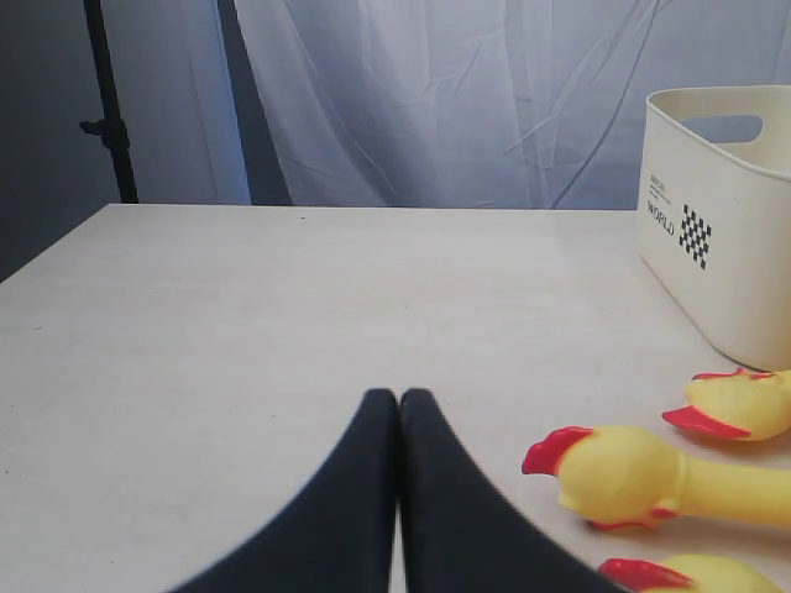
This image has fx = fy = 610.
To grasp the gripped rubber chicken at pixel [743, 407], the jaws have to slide right.
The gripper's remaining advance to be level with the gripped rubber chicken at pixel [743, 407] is 19.7 centimetres.
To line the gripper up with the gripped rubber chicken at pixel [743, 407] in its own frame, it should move 19.5 centimetres right and 12.3 centimetres down.
